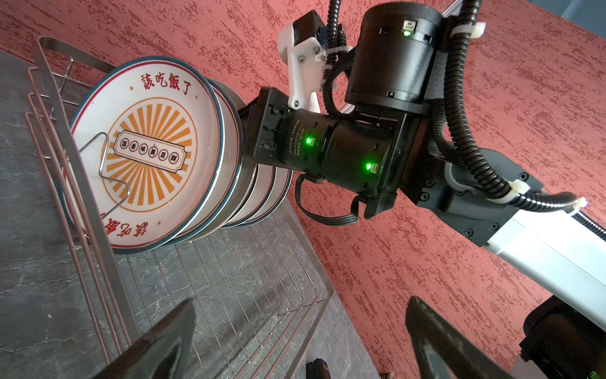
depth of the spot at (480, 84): 25.4 inches
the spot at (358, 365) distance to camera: 20.4 inches
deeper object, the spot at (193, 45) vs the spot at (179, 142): the spot at (193, 45)
